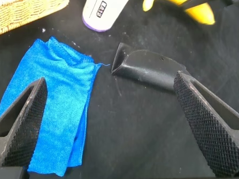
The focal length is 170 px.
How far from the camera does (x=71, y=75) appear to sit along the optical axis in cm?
24.8

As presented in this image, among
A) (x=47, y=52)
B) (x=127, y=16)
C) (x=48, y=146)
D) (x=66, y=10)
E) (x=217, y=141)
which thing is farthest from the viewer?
(x=127, y=16)

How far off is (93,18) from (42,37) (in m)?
0.09

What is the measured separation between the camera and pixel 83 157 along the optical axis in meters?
0.26

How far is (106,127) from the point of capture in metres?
0.28

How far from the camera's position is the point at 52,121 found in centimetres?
22.4

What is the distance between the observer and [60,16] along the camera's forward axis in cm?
30.0

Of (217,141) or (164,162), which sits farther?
(164,162)

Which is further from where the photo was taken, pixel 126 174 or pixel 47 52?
pixel 126 174

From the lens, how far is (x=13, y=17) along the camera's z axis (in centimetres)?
23.5

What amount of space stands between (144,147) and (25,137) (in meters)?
0.25

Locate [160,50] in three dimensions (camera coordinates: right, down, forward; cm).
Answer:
(8.7, -8.5, 38.8)

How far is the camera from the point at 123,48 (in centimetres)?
33.3

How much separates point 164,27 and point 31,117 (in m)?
0.40

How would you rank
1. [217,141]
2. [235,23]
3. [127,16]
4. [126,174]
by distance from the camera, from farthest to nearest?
[235,23] > [127,16] > [126,174] > [217,141]

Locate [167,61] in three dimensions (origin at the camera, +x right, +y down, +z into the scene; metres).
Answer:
(0.090, -0.055, 0.347)

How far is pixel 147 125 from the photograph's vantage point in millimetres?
321

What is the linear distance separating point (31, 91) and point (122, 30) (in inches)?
11.33

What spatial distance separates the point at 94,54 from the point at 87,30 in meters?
0.05

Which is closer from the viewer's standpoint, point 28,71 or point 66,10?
point 28,71

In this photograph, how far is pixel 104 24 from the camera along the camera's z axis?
310 millimetres

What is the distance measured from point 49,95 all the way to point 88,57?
90mm

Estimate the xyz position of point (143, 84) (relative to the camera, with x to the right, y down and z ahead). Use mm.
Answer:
(45, -10, 342)
